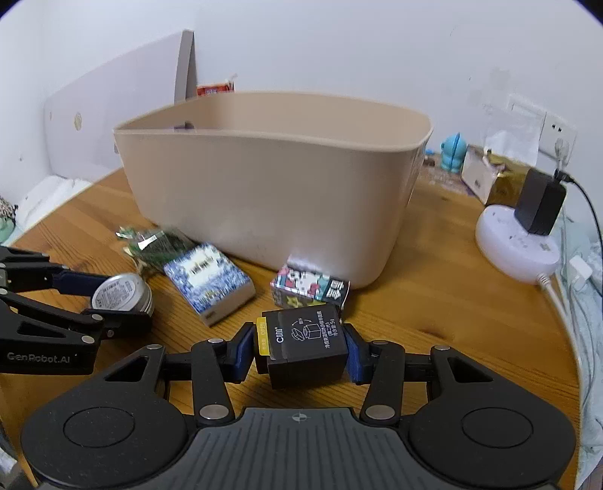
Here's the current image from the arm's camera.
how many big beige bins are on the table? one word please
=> one
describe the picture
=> a black gripper holds a small dark box over a wooden table, with a big beige bin and some small items behind it.
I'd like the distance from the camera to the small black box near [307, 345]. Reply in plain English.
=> The small black box near [307, 345] appears at a camera distance of 11.4 cm.
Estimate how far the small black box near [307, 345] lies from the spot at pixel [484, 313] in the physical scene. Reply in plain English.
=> The estimated distance from the small black box near [307, 345] to the spot at pixel [484, 313] is 17.3 cm.
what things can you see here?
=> there's a beige bin, a few small boxes, a round tin, a clear crinkly packet, a white power strip with a black plug, a small blue figure and black gripper parts on and around a wooden table.
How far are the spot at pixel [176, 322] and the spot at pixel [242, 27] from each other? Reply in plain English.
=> Straight-line distance, the spot at pixel [176, 322] to the spot at pixel [242, 27]: 69.0 cm.
